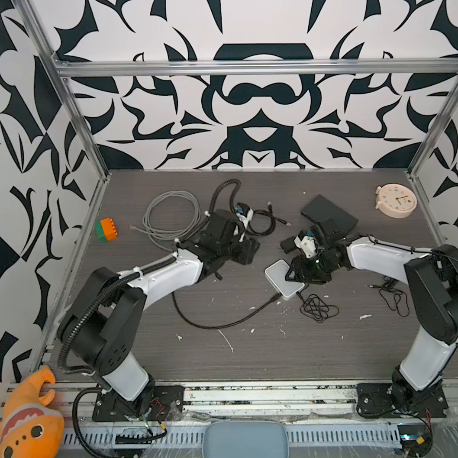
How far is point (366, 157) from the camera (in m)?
1.256
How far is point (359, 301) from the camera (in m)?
0.911
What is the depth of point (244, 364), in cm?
81.2
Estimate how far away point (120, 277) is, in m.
0.500
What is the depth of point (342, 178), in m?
1.250
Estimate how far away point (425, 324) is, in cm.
52.5
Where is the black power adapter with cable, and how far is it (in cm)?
(313, 305), 90.2 cm
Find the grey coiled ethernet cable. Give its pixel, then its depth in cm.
(152, 207), 111.8 cm
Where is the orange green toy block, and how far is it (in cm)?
(105, 229), 104.1 cm
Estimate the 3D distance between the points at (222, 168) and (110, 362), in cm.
89.6
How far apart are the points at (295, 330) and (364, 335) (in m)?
0.180
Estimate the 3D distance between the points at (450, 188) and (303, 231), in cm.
54.8
